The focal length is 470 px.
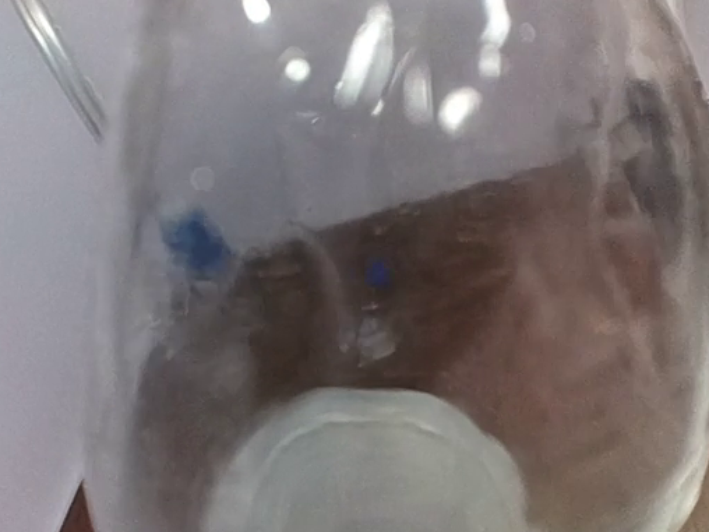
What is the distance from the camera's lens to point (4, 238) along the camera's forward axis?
1.705 ft

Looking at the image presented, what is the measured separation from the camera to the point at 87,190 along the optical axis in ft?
2.217

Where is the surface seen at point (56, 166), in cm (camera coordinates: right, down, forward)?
(-46.7, -15.5, 62.4)

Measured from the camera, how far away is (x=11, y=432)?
0.460 m

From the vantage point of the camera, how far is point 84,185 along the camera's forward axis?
67.1cm

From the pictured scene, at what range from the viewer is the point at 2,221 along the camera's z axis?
1.707 feet

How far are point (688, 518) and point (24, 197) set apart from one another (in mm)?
813

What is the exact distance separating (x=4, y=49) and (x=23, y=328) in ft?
1.418

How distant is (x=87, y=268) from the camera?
64.7 cm

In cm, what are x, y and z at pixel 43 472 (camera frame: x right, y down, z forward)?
(-41.0, 26.7, 48.3)

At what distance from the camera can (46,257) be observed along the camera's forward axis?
581mm

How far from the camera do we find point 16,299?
51.9cm

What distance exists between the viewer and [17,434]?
46.6 centimetres

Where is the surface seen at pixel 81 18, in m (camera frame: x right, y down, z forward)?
(-0.445, -0.399, 0.602)
